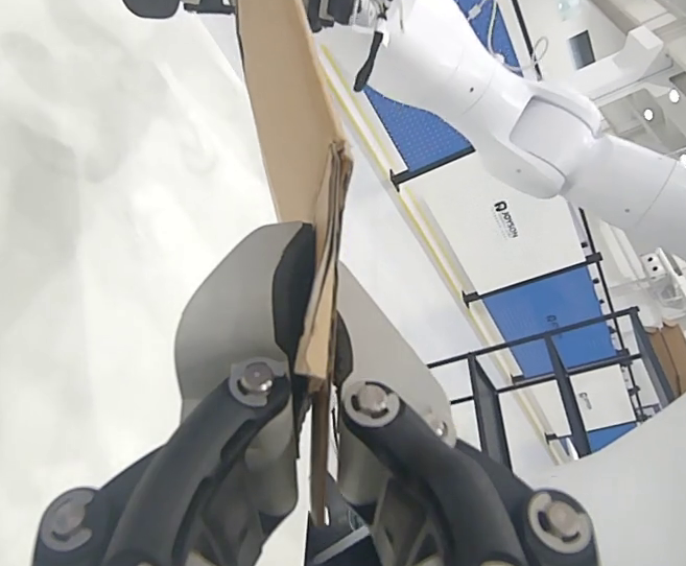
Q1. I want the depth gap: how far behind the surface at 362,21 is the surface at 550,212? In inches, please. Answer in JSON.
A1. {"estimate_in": 130.2}

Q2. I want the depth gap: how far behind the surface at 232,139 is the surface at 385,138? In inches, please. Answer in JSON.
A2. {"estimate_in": 112.2}

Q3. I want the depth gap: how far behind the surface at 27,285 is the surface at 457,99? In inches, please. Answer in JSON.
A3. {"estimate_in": 7.3}

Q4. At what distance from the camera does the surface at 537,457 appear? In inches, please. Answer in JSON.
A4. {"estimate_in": 165.0}

